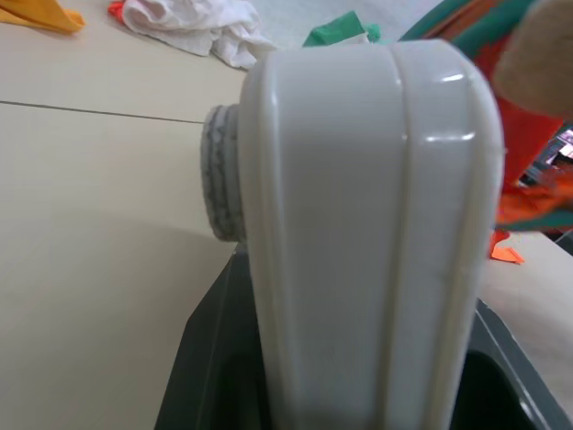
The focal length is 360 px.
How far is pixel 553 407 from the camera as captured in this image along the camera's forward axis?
0.191ft

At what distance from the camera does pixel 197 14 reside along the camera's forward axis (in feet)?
1.609

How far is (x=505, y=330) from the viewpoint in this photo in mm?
68

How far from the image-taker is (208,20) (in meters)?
0.506

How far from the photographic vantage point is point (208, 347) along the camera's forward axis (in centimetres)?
6.0

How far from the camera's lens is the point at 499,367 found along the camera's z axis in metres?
0.062

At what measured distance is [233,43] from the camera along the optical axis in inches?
22.36

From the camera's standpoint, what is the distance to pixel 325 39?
2.087ft

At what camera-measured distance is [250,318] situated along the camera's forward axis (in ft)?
0.209
